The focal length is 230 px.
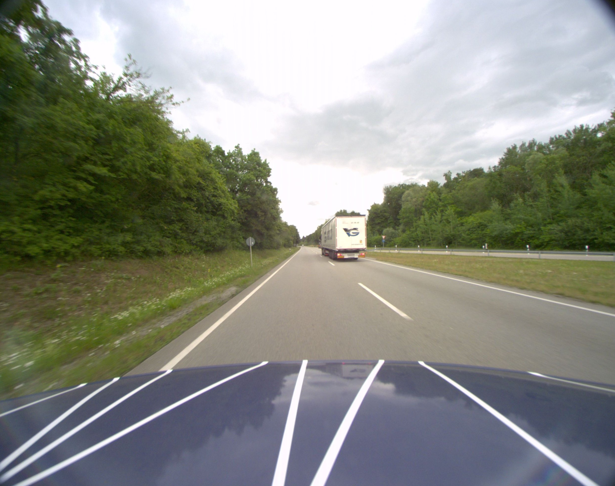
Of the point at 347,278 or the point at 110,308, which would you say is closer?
the point at 110,308

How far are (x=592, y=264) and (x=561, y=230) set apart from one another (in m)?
18.7

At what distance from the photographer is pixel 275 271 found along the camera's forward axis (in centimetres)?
1470

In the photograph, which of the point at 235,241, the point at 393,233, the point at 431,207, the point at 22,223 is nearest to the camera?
the point at 22,223

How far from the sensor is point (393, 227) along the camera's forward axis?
7419cm

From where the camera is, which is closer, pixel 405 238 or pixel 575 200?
pixel 575 200

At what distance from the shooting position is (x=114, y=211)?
10231 millimetres

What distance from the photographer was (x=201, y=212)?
56.0 ft

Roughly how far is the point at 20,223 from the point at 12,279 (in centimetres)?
168

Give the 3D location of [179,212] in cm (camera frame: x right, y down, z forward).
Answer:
(-792, -185, 1395)

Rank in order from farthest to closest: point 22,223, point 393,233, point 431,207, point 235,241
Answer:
point 393,233
point 431,207
point 235,241
point 22,223

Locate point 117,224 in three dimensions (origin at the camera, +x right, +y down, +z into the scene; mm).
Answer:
(-7933, -764, 9378)

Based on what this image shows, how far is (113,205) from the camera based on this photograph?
32.8ft

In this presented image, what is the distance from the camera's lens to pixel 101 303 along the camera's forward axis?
646 centimetres

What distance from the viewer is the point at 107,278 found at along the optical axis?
7624 mm

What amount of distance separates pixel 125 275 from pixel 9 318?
362 cm

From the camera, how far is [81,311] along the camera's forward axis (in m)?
5.86

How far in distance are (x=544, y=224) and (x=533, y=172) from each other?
1373 cm

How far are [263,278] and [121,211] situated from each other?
665 centimetres

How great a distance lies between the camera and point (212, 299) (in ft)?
25.0

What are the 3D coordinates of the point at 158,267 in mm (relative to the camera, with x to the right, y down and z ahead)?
(-6985, 1158, 10486)

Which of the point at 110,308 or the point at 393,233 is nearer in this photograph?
the point at 110,308

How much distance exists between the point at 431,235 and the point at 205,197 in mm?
55114
